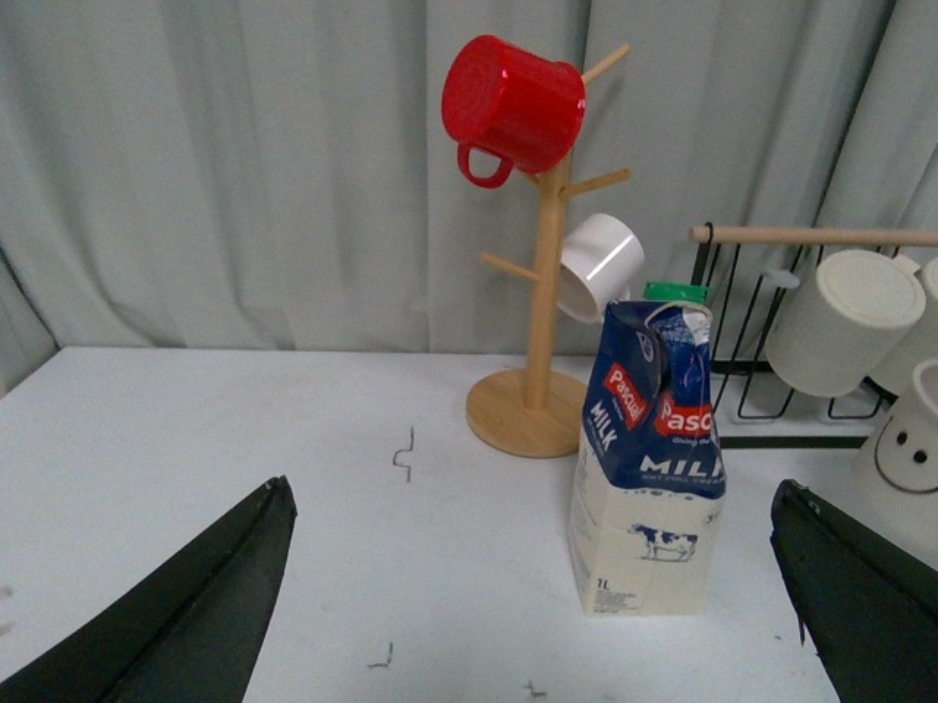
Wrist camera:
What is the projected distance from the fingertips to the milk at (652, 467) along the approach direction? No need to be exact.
around 6 in
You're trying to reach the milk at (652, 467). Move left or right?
right
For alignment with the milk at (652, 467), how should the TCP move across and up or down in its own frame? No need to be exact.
right 3 in and down 5 in
